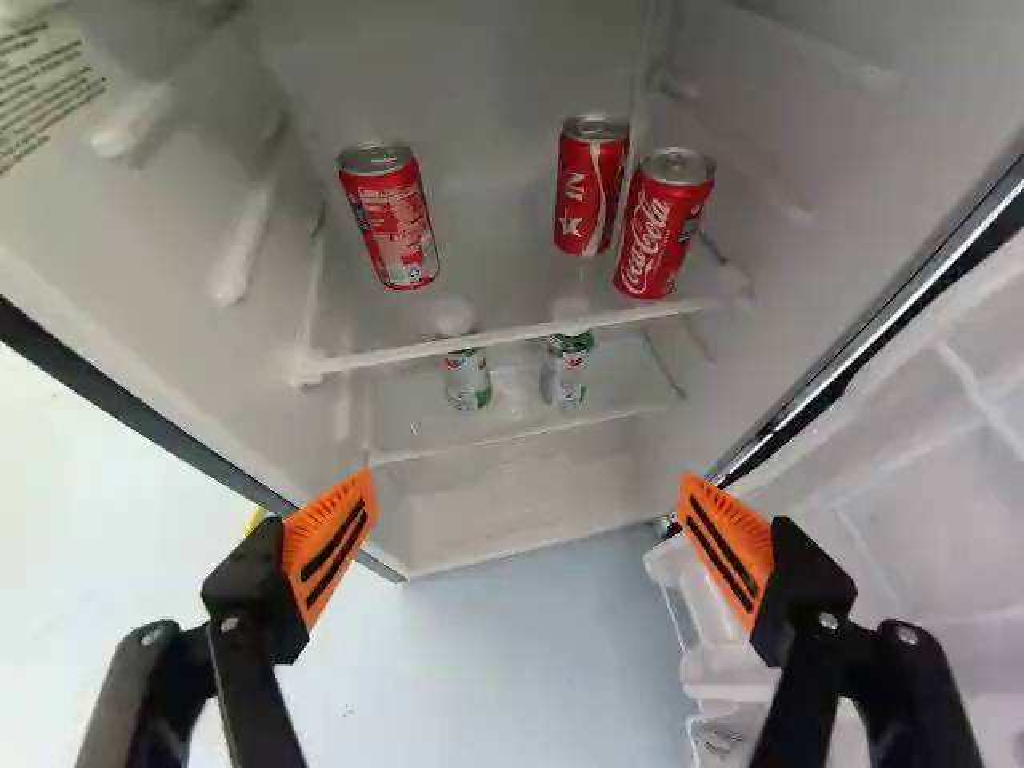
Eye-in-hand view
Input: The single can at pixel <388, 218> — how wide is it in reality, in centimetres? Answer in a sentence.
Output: In reality, the single can at pixel <388, 218> is 5.6 cm wide.
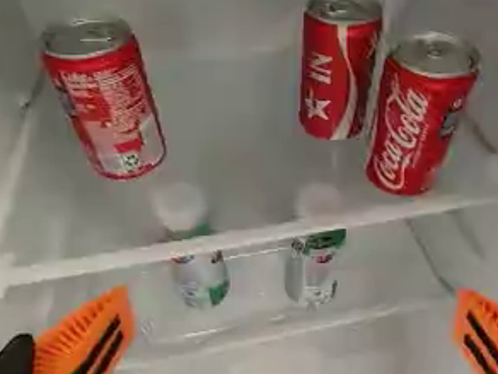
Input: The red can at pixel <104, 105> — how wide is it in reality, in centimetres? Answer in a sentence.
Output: In reality, the red can at pixel <104, 105> is 5.4 cm wide.
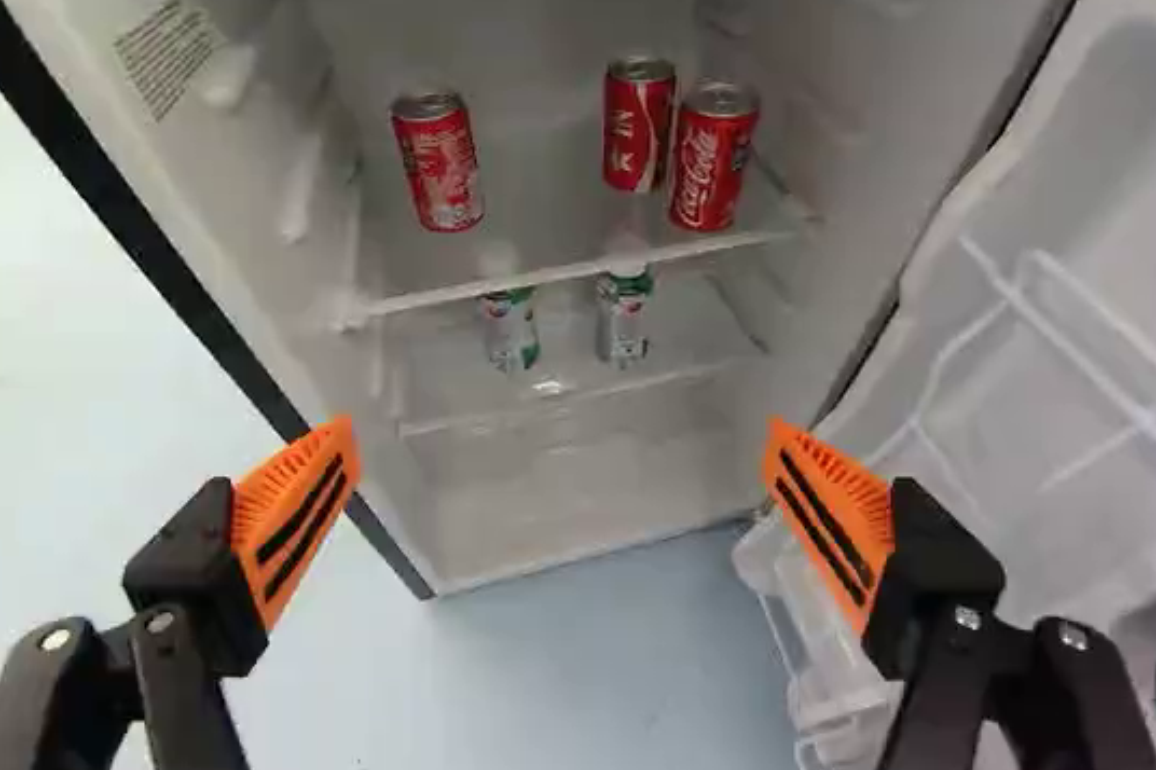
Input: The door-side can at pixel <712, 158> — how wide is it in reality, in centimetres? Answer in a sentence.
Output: In reality, the door-side can at pixel <712, 158> is 5.3 cm wide.
